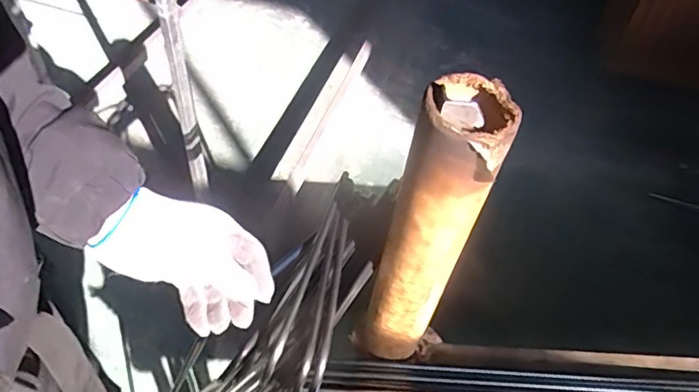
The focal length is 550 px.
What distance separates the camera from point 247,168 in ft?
6.147

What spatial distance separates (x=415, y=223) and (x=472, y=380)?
14.23 inches

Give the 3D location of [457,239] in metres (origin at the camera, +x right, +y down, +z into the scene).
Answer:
(0.110, 0.044, 0.556)

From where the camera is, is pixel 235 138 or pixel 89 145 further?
pixel 235 138

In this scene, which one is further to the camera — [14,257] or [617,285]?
[617,285]

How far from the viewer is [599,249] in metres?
1.862

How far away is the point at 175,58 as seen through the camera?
3.830 ft

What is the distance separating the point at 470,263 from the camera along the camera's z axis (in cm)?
177.0

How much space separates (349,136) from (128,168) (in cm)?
157.1

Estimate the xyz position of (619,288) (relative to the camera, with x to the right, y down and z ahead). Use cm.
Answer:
(90.6, 31.0, 183.4)

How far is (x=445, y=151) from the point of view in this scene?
1.535 ft

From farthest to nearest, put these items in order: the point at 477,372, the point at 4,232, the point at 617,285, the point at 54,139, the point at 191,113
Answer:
the point at 617,285, the point at 191,113, the point at 477,372, the point at 54,139, the point at 4,232

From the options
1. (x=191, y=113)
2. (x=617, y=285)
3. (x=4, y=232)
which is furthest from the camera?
(x=617, y=285)

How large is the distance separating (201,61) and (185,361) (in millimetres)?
1671

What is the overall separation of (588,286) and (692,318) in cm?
31.2

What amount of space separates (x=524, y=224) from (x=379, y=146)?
595 millimetres

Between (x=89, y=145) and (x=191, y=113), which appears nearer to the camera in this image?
(x=89, y=145)

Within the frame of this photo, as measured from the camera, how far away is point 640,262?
5.893 feet

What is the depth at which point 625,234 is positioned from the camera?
1817 millimetres

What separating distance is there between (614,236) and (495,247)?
1.302 ft

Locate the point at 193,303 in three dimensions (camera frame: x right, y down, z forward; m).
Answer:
(-0.154, 0.106, 0.540)

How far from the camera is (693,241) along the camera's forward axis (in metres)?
1.688

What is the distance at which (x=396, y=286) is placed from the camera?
652mm
